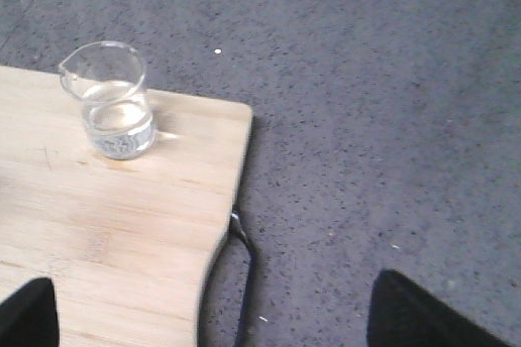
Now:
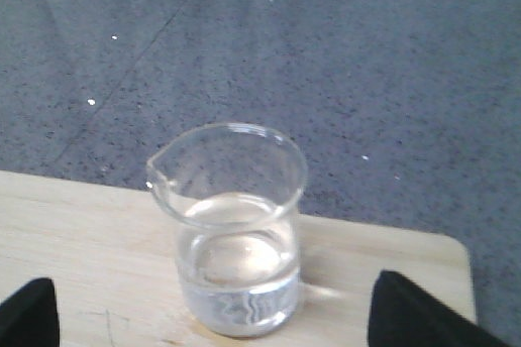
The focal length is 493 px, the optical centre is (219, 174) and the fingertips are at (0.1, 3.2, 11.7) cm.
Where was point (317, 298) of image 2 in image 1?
[164, 138]
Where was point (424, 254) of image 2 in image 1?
[228, 114]
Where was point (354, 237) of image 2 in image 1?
[191, 105]
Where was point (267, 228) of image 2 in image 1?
[130, 99]
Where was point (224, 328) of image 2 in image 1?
[111, 154]
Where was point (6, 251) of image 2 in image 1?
out of view
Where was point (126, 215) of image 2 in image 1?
[53, 91]
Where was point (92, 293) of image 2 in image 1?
[34, 138]
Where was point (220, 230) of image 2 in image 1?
[105, 103]
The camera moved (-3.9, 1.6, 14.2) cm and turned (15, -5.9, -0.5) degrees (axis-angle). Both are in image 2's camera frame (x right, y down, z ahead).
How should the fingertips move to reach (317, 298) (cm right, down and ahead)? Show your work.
Same point in image 1: (164, 138)
Lens distortion: small
Without the rotation = (164, 138) rotated by (-15, 5.9, 0.5) degrees = (215, 268)
Shift in x = 215 - 317 = -102 px
Pixels from centre = 215 - 219 = -4 px
Depth = (focal length * move right - pixels from centre * move ahead) / shift = (493 * (-3.9) - (-4) * 14.2) / (-102) = (-1922.7 - (-56.8)) / (-102) = -1865.9 / (-102) = 18.3 cm
Right of the camera = (x - centre x) * depth / focal length = (317 - 219) * 18.3 / 493 = 3.6 cm
Down from the camera = (y - centre y) * depth / focal length = (298 - 174) * 18.3 / 493 = 4.6 cm
From the fingertips = (right, down, depth) - fingertips = (3.6, 4.6, 18.3) - (0.1, 3.2, 11.7) = (3.5, 1.4, 6.6) cm
Is that point where the fingertips would close? no
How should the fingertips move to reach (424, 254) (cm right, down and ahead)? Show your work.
Same point in image 1: (228, 114)
Lens distortion: small
Without the rotation = (228, 114) rotated by (-15, 5.9, 0.5) degrees = (279, 244)
Shift in x = 279 - 424 = -145 px
Pixels from centre = 279 - 219 = 60 px
Depth = (focal length * move right - pixels from centre * move ahead) / shift = (493 * (-3.9) - 60 * 14.2) / (-145) = (-1922.7 - 852) / (-145) = -2774.7 / (-145) = 19.1 cm
Right of the camera = (x - centre x) * depth / focal length = (424 - 219) * 19.1 / 493 = 7.9 cm
Down from the camera = (y - centre y) * depth / focal length = (254 - 174) * 19.1 / 493 = 3.1 cm
From the fingertips = (right, down, depth) - fingertips = (7.9, 3.1, 19.1) - (0.1, 3.2, 11.7) = (7.8, -0.1, 7.4) cm
Is that point where the fingertips would close? no
